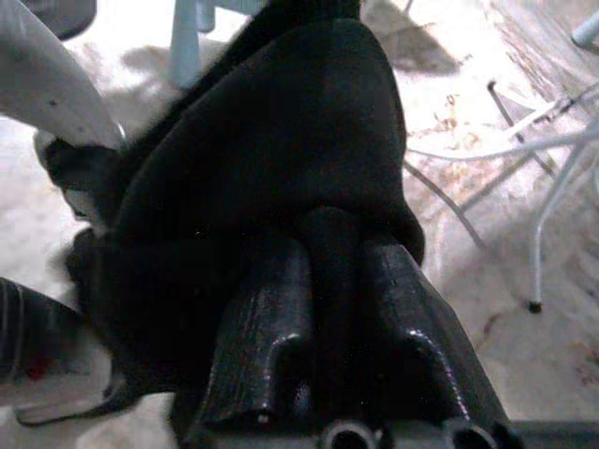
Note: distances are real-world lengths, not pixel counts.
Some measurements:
How far is pixel [550, 243] to pixel [18, 265]? The segment joining pixel [550, 243] and pixel [18, 265] has a length of 127.1 cm.
Please determine how far apart pixel [579, 378] and pixel [309, 236] are. Measured in 3D, the distance from pixel [579, 378] to pixel [309, 236] is 113.3 cm.
please estimate depth for pixel [420, 107] As far as I can tell, pixel [420, 107] is 114.6 cm from the camera.
Determine whether pixel [513, 181] is located at a distance greater than 50 cm from the camera. yes
Do you think pixel [309, 236] or pixel [18, 265] is closer to the camera? From the camera's viewpoint, the closer of pixel [309, 236] and pixel [18, 265] is pixel [309, 236].
From this vantage point, how far off is pixel [190, 279]? Seen from the camera, pixel [190, 279] lies at a depth of 8.8 cm.
